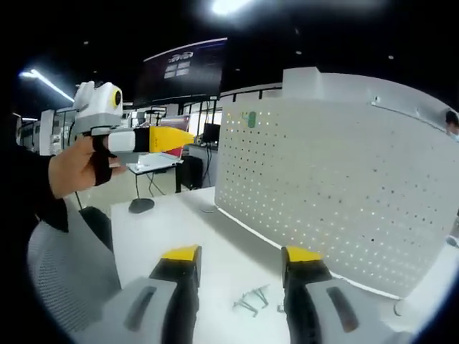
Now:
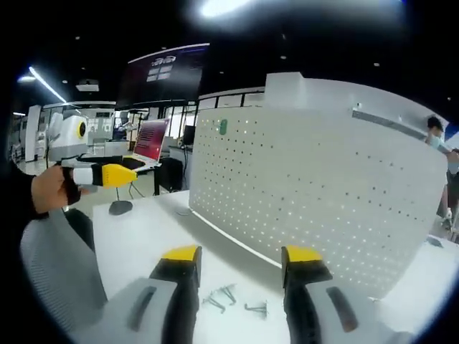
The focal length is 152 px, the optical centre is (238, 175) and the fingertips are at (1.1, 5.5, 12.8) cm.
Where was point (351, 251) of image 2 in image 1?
[374, 244]
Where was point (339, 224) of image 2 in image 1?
[363, 216]
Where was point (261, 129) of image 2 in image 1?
[284, 121]
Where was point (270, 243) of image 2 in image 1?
[302, 240]
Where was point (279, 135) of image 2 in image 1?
[301, 127]
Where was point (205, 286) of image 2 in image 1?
[236, 288]
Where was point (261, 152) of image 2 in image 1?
[284, 144]
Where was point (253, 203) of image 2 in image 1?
[285, 198]
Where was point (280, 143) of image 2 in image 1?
[302, 135]
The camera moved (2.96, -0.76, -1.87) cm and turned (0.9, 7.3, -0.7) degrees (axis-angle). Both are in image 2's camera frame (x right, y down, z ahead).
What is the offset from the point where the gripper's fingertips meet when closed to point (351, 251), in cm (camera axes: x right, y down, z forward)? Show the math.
Same point in image 1: (374, 244)
Lens distortion: too large to triangulate
Estimated depth ≈ 21.7 cm
Right of the camera ≈ 23.1 cm
Down from the camera ≈ 15.5 cm
Offset = (right, down, depth) - fingertips = (23.1, 15.5, 21.7) - (1.1, 5.5, 12.8) = (22.0, 10.0, 8.9) cm
Between the fingers? no
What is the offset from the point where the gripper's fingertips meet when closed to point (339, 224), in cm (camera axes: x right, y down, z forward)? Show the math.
Same point in image 1: (363, 216)
Lens distortion: too large to triangulate
Estimated depth ≈ 23.7 cm
Right of the camera ≈ 19.8 cm
Down from the camera ≈ 9.6 cm
Offset = (right, down, depth) - fingertips = (19.8, 9.6, 23.7) - (1.1, 5.5, 12.8) = (18.7, 4.1, 10.9) cm
Between the fingers? no
